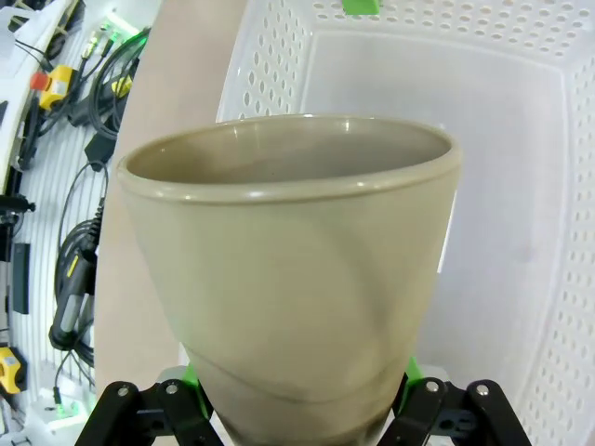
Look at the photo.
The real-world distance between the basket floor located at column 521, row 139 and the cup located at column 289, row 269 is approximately 213 millimetres.
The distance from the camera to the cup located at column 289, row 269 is 55 millimetres.
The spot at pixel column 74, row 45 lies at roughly 590 millimetres from the camera.
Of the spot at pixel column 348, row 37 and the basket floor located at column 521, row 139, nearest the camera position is the basket floor located at column 521, row 139.
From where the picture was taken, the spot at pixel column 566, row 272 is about 168 millimetres away.
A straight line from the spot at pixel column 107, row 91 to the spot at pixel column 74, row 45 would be 324 millimetres long.
